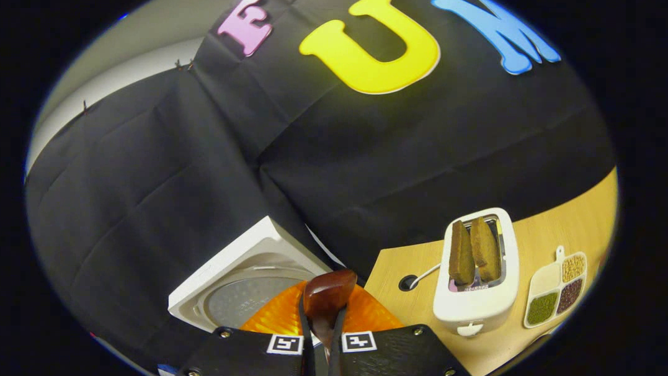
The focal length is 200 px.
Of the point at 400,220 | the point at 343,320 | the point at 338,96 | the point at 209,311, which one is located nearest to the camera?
the point at 343,320

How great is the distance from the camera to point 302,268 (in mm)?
185

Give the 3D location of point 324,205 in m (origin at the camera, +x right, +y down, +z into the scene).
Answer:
(-0.031, 0.068, 0.676)

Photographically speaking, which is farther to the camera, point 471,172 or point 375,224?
point 375,224

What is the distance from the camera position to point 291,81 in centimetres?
49.0

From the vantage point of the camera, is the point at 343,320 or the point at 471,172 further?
the point at 471,172

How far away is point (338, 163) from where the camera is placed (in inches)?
22.79

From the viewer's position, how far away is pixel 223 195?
69.7cm

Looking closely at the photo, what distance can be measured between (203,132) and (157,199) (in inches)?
14.28

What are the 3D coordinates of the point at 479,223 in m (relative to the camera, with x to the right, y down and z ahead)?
(0.214, 0.055, 0.230)

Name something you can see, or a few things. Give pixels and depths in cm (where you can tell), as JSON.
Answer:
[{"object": "white toaster", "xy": [476, 275]}, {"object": "spoon", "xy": [325, 298], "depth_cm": 8.8}, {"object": "wooden table", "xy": [547, 241]}, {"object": "lid", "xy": [238, 281], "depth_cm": 17.0}]

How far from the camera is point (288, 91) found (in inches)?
20.29

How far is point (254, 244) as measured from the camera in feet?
0.526

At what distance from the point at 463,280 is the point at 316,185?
1.739 feet

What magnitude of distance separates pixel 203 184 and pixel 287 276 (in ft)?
2.329

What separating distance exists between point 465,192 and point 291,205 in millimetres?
575

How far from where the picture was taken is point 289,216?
0.713m

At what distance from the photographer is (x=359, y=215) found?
655 millimetres
